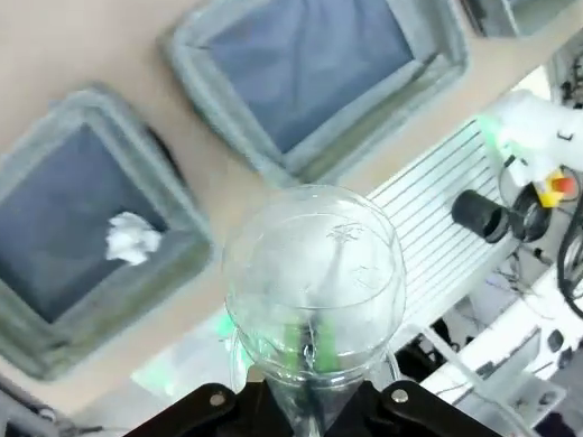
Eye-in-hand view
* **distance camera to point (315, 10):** 410 mm
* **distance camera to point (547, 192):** 810 mm
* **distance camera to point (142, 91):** 388 mm
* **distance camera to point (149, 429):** 88 mm
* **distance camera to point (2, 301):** 399 mm
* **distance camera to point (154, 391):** 702 mm
